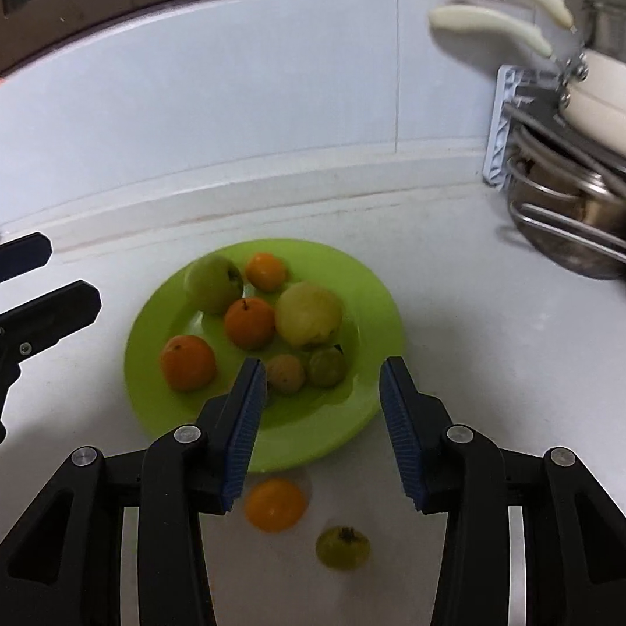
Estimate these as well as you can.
If I put my fingers on the right side of the yellow-green fruit at pixel (x=309, y=311), from the camera's view, are they between the yellow-green fruit at pixel (x=309, y=311) and the small green fruit at pixel (x=212, y=280)?
no
With x increasing to the right across the image, is the x-coordinate of the yellow-green fruit at pixel (x=309, y=311) greater than that of the small green fruit at pixel (x=212, y=280)?
yes
